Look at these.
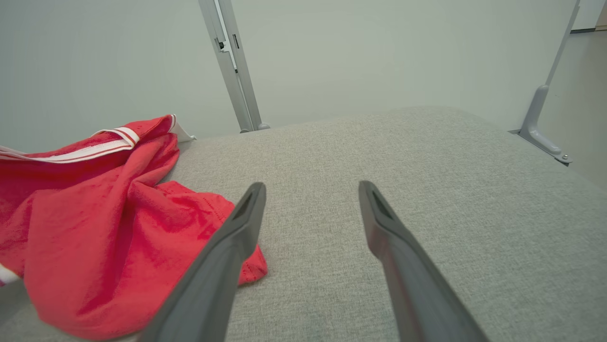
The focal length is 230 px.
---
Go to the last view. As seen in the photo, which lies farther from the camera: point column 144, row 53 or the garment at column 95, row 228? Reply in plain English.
I'd go with point column 144, row 53.
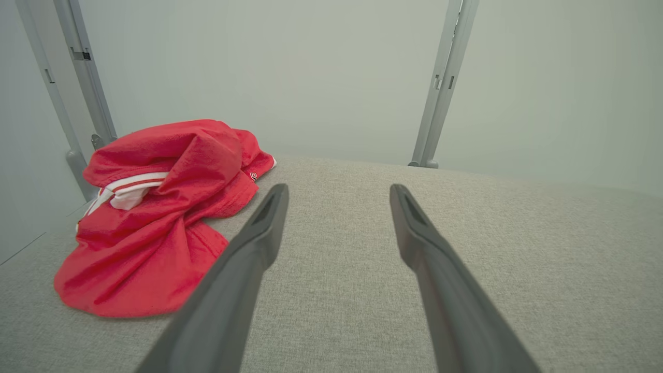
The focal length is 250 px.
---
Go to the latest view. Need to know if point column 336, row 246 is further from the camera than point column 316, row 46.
No
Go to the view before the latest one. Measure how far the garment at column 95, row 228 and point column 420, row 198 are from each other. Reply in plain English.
301mm
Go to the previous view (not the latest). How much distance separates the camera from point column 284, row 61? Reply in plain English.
The camera is 661mm from point column 284, row 61.
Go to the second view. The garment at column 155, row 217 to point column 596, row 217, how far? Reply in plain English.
I get 587mm.
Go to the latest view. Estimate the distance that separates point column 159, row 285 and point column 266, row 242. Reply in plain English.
I get 191mm.
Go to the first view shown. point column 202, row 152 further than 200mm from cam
Yes
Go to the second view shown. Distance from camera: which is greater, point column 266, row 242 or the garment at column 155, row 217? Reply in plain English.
The garment at column 155, row 217 is further away.
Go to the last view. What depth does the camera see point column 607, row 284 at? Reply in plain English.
That's 249mm.
